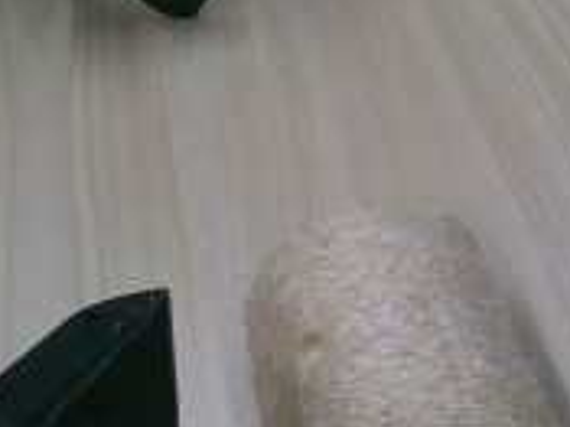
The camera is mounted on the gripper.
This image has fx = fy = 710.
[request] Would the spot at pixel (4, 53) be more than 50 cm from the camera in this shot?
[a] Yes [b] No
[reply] b
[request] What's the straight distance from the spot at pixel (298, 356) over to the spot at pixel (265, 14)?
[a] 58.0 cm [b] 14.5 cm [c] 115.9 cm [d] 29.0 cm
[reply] b
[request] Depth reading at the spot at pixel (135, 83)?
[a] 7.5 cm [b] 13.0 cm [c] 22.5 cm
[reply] c
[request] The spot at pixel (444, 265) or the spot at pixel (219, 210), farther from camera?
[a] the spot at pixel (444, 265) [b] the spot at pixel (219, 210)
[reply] b
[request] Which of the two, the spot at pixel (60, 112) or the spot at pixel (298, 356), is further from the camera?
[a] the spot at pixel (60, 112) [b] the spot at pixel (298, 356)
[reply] a
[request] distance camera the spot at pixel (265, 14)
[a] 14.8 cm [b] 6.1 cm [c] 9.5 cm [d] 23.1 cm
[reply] d
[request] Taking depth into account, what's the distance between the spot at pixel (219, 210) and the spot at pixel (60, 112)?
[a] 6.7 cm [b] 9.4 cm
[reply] a
